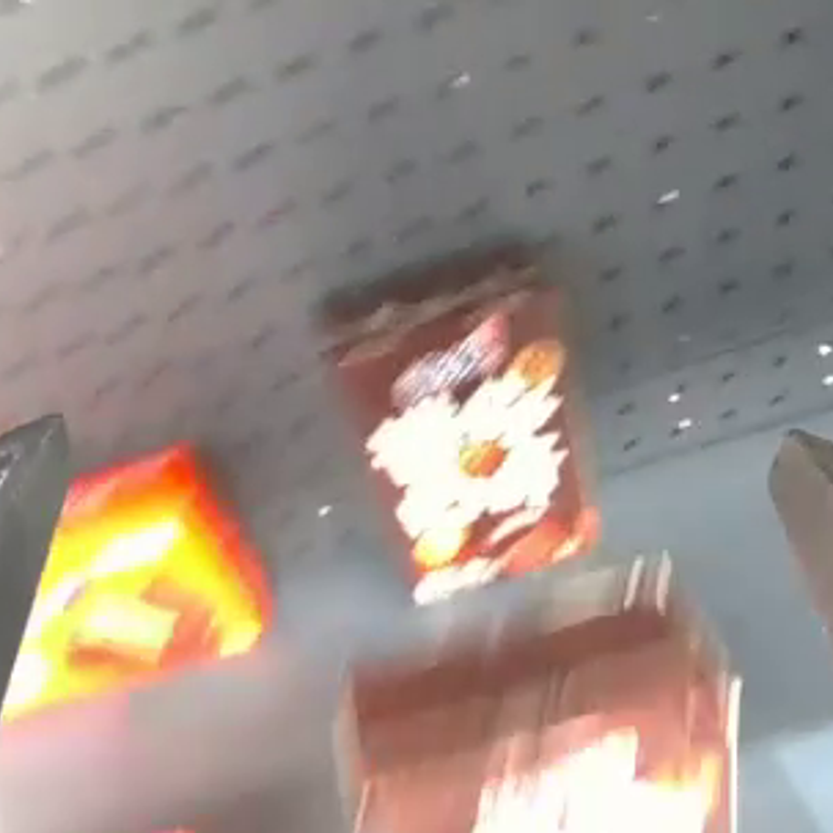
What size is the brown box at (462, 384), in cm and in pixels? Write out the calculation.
Physical size: about 14.8 cm
Opposite edges: (426, 266), (520, 571)
Apparent size = sqrt((520 - 426)^2 + (571 - 266)^2) = 319 px
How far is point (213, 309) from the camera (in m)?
0.365
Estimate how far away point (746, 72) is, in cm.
32.8
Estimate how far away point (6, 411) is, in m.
0.385
